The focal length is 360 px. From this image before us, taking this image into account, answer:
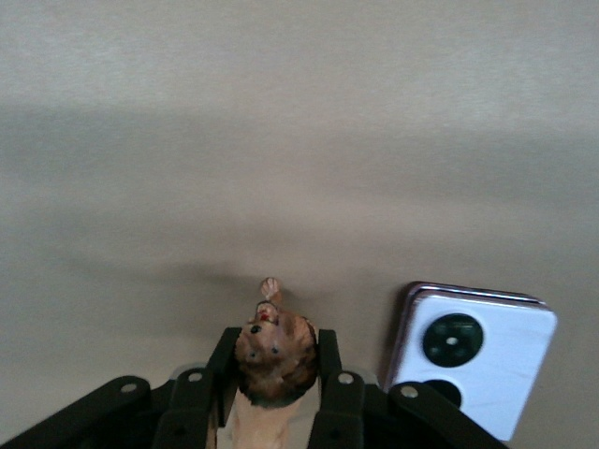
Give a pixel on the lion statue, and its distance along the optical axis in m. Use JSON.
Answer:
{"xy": [277, 354], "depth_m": 0.122}

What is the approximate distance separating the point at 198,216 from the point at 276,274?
0.159 ft

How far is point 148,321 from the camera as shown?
19.5cm

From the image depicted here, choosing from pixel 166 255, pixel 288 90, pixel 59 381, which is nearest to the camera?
pixel 288 90

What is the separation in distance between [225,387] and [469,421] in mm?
79

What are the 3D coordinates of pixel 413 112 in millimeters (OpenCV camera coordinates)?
(50, -52, 164)

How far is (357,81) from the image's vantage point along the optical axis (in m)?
0.160

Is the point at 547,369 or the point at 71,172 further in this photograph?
the point at 547,369

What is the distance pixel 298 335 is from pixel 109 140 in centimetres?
12.5

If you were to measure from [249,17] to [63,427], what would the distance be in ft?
0.518

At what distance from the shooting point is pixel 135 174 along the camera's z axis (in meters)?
0.172

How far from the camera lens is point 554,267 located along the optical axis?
18.5cm

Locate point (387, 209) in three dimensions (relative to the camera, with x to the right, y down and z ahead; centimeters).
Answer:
(4.1, -0.9, 17.7)

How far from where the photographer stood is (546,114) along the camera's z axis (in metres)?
0.164

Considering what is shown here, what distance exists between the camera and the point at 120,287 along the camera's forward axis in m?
0.189

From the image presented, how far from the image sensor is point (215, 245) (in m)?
0.182

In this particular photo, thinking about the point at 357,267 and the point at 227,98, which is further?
the point at 357,267

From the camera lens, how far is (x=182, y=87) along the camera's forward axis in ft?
0.527
